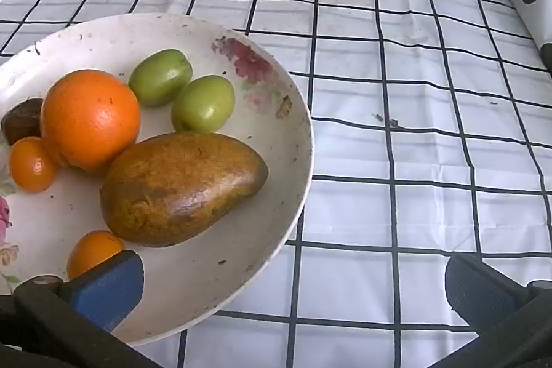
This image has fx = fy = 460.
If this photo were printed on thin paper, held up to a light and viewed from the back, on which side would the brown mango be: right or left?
Right.
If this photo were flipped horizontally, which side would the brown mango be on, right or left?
Right.
